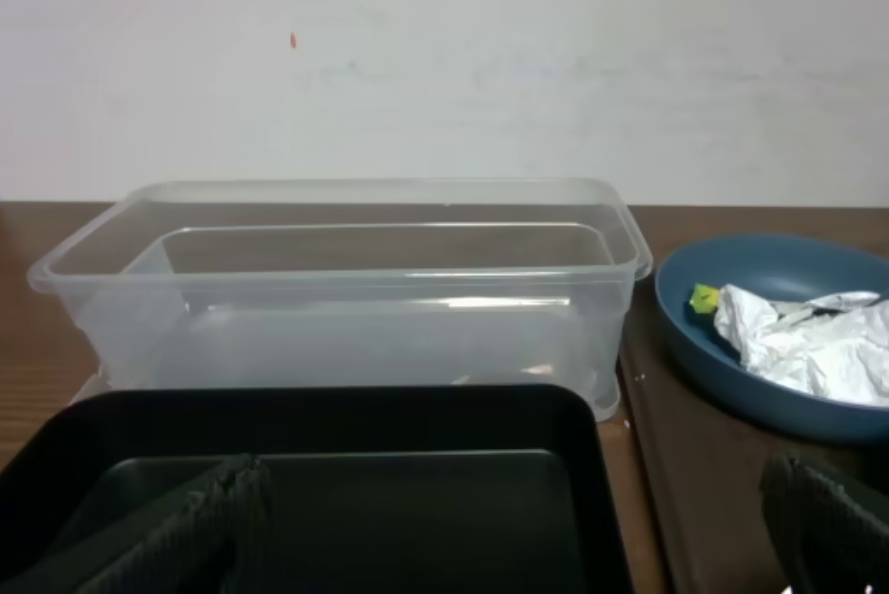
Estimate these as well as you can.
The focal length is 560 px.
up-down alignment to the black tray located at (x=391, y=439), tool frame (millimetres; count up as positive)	-140
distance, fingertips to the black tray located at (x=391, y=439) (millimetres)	229
